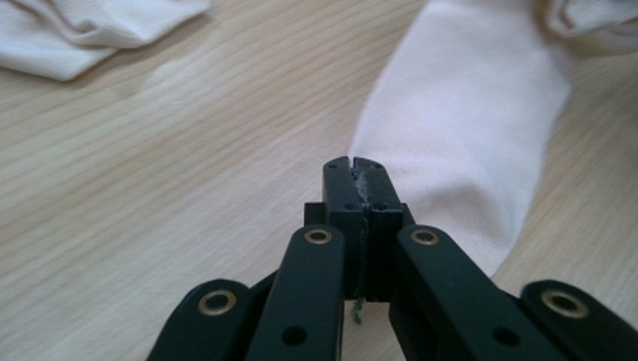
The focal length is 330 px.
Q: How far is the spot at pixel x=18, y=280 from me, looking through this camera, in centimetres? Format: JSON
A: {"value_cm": 10.2}
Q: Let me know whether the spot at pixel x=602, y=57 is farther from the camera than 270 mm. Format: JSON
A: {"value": false}
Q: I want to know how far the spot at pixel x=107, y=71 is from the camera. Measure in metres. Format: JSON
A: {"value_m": 0.144}
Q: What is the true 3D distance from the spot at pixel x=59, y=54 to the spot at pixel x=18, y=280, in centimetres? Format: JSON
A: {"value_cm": 9.0}
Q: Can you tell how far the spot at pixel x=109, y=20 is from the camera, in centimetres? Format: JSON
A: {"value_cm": 14.5}
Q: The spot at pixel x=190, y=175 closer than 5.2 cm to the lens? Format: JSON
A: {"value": false}
